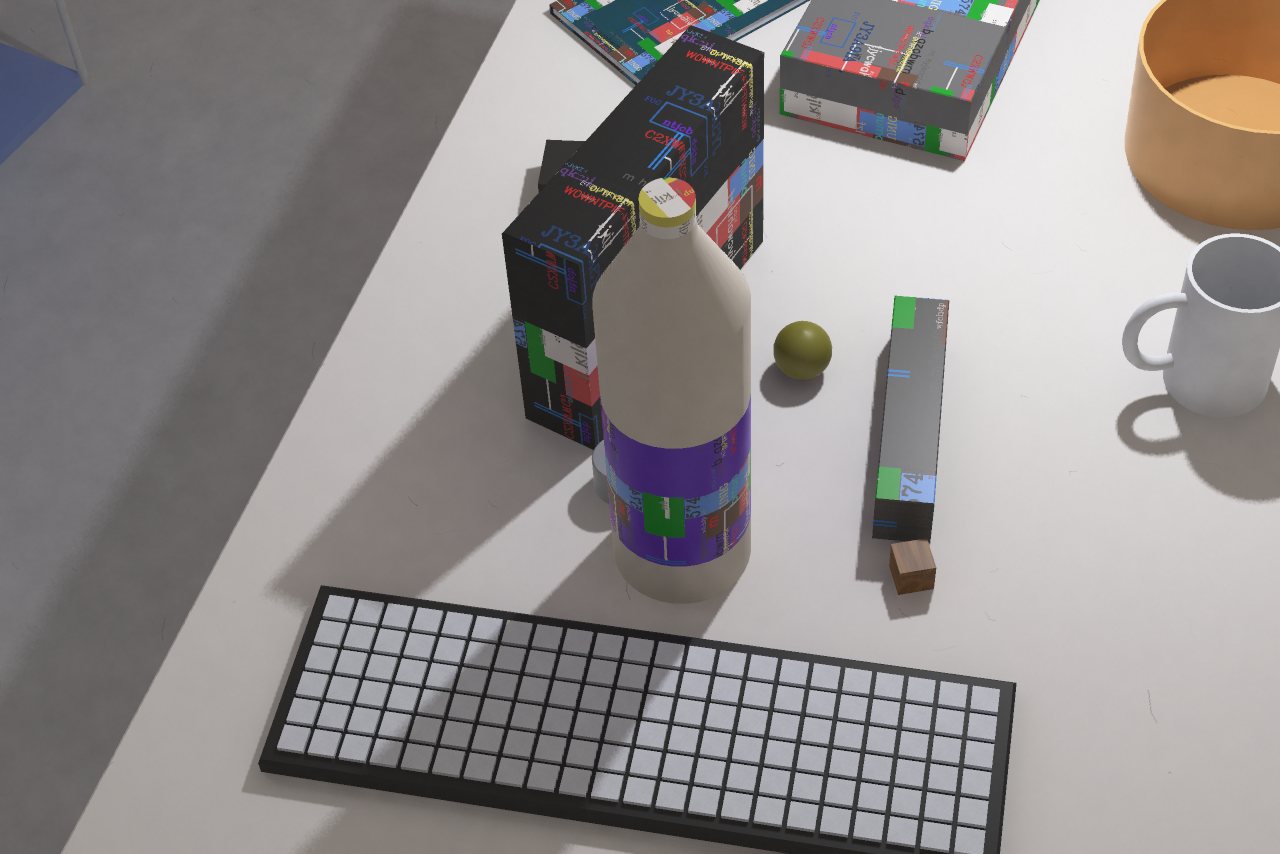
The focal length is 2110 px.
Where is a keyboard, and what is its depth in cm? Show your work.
Location: (643, 729)
Opposite edges: (287, 681), (1006, 782)
Apparent span = √((1006 − 287)² + (782 − 681)²) = 726 px
Physical span ≈ 43.3 cm
Distance = focal length × physical span ÷ apparent span = 2110 × 43.3 ÷ 726 = 125.8 cm
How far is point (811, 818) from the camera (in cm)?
120.0
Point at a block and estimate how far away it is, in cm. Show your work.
Location: (912, 566)
Opposite edges: (908, 541), (916, 591)
Apparent span = √((916 − 908)² + (591 − 541)²) = 51 px
Physical span ≈ 3.2 cm
Distance = focal length × physical span ÷ apparent span = 2110 × 3.2 ÷ 51 = 132.4 cm
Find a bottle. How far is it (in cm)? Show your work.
Location: (675, 402)
Opposite edges: (600, 391), (750, 391)
Apparent span = 750 − 600 = 150 px
Physical span ≈ 8.5 cm
Distance = focal length × physical span ÷ apparent span = 2110 × 8.5 ÷ 150 = 119.6 cm
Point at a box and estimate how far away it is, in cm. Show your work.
Location: (911, 420)
Opposite edges: (883, 417), (940, 421)
Apparent span = √((940 − 883)² + (421 − 417)²) = 57 px
Physical span ≈ 3.6 cm
Distance = focal length × physical span ÷ apparent span = 2110 × 3.6 ÷ 57 = 133.3 cm
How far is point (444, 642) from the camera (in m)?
1.287
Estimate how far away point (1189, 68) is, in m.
1.592
